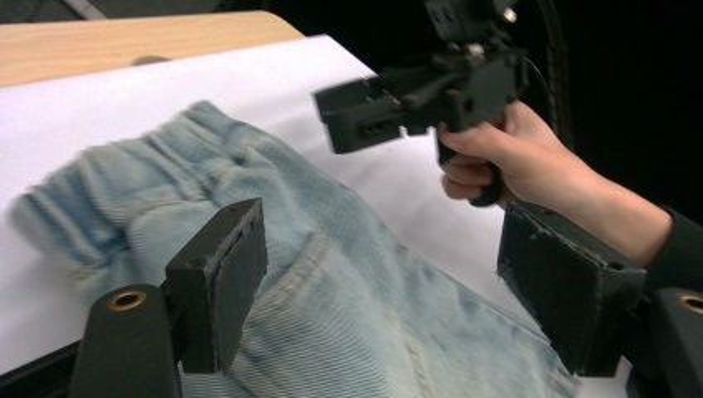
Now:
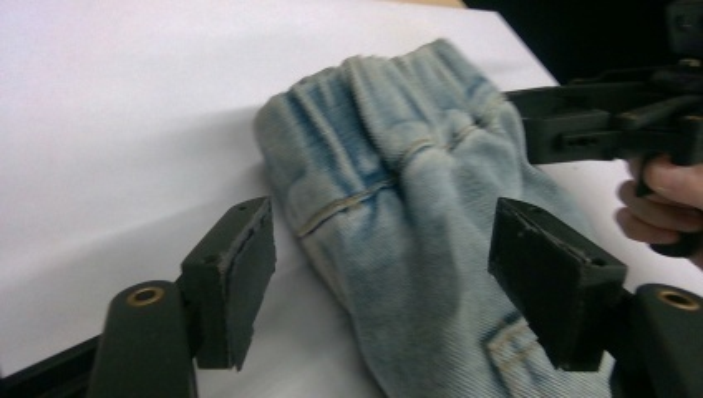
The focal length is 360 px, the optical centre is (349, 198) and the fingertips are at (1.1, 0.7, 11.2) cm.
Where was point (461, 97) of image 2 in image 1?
[217, 146]
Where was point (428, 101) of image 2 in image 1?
[179, 161]
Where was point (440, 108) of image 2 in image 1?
[193, 163]
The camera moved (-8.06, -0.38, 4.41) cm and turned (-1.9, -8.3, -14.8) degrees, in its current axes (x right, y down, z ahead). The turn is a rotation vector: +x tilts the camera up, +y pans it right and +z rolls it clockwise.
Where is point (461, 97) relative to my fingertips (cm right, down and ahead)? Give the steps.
Same point in image 1: (217, 146)
Lens distortion: small
Corrected for the turn = (217, 146) rotated by (1.9, 8.3, 14.8) degrees = (291, 112)
Parallax in x = 291 - 461 = -170 px
Pixels from centre = 291 - 349 = -58 px
Depth = (focal length × move right - pixels from centre × move ahead) / parallax = (360 × (-8.06) - (-58) × 4.41) / (-170) = (-2901.6 - (-255.78)) / (-170) = -2645.82 / (-170) = 15.6 cm
Right of the camera = (x - centre x) × depth / focal length = (461 - 349) × 15.6 / 360 = 4.9 cm
Down from the camera = (y - centre y) × depth / focal length = (97 - 198) × 15.6 / 360 = -4.4 cm
Offset = (right, down, depth) - fingertips = (4.9, -4.4, 15.6) - (1.1, 0.7, 11.2) = (3.8, -5.1, 4.4) cm
Would closing now pinch that exact spot? no
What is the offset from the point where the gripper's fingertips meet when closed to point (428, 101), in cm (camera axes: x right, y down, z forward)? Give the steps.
Same point in image 1: (179, 161)
Lens distortion: small
Corrected for the turn = (179, 161) rotated by (1.9, 8.3, 14.8) degrees = (253, 117)
Parallax in x = 253 - 428 = -175 px
Pixels from centre = 253 - 349 = -96 px
Depth = (focal length × move right - pixels from centre × move ahead) / parallax = (360 × (-8.06) - (-96) × 4.41) / (-175) = (-2901.6 - (-423.36)) / (-175) = -2478.24 / (-175) = 14.2 cm
Right of the camera = (x - centre x) × depth / focal length = (428 - 349) × 14.2 / 360 = 3.1 cm
Down from the camera = (y - centre y) × depth / focal length = (101 - 198) × 14.2 / 360 = -3.8 cm
Offset = (right, down, depth) - fingertips = (3.1, -3.8, 14.2) - (1.1, 0.7, 11.2) = (2.0, -4.5, 3.0) cm
Would closing now pinch that exact spot? no
